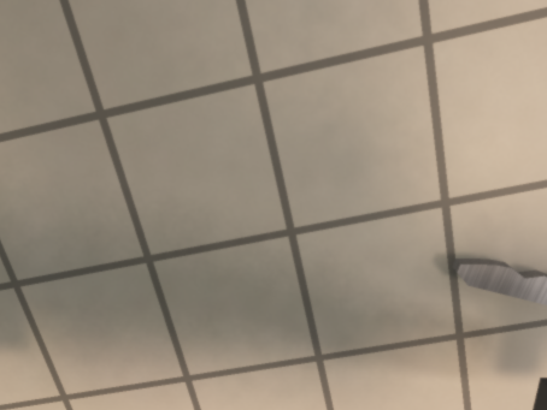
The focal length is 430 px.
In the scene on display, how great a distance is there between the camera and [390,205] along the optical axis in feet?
0.272

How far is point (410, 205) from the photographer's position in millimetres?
83

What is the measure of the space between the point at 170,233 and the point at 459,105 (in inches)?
2.37

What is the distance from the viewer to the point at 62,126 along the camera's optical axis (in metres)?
0.081

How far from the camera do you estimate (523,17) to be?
0.072 meters

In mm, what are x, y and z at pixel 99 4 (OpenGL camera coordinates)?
(-30, 35, -74)

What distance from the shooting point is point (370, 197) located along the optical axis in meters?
0.083

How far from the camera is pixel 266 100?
0.078 m

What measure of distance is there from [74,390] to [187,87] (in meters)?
0.075

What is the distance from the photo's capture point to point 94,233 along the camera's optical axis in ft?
0.286

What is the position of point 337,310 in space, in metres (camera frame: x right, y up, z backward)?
(0.014, -0.022, -0.090)

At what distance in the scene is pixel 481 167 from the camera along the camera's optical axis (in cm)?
8.0

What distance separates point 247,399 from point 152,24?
8.2cm

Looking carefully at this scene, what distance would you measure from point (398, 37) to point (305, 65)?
0.017 meters

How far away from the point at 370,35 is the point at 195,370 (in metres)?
0.079

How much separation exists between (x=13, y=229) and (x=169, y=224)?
33 mm

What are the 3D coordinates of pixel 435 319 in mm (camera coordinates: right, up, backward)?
(34, -24, -90)

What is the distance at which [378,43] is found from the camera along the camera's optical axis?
0.074m
